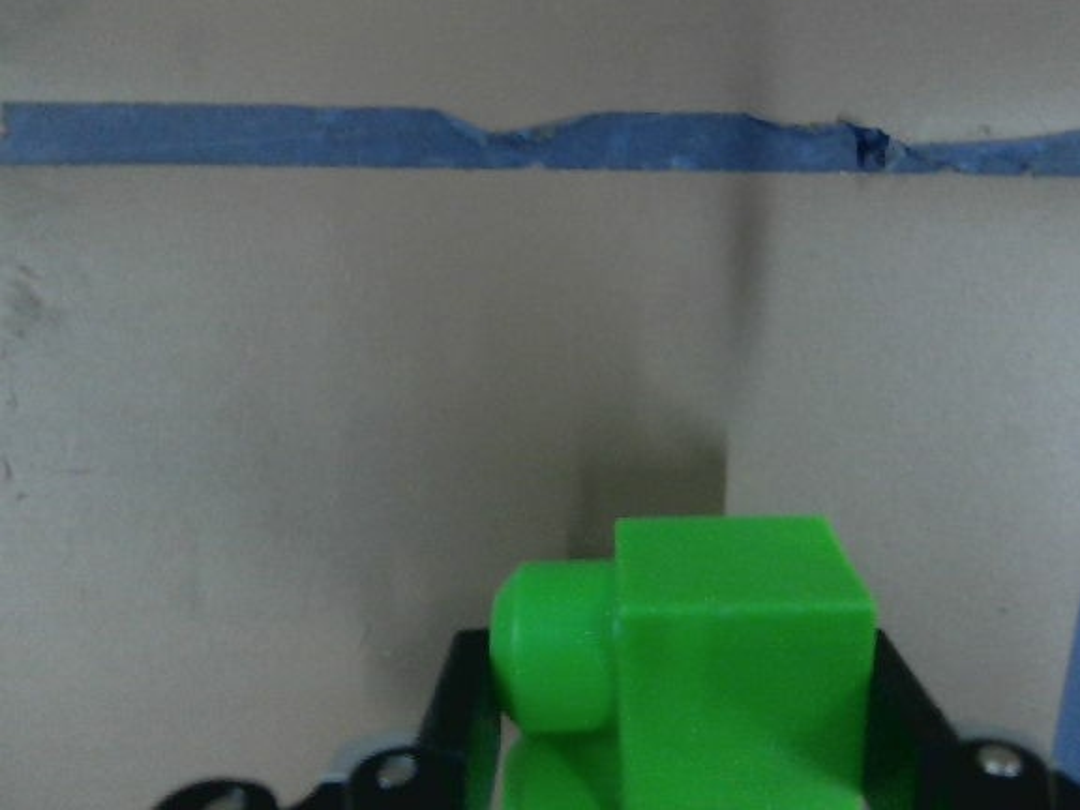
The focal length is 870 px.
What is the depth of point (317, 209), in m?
0.153
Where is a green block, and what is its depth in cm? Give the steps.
Location: (689, 674)
Edges: (494, 663), (870, 663)
Apparent size = 870 - 494 = 376 px
True size: about 5.7 cm
Distance from the camera = focal length * true size / apparent size = 870 * 5.7 / 376 = 13.2 cm
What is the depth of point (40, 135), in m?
0.146
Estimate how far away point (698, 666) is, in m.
0.126
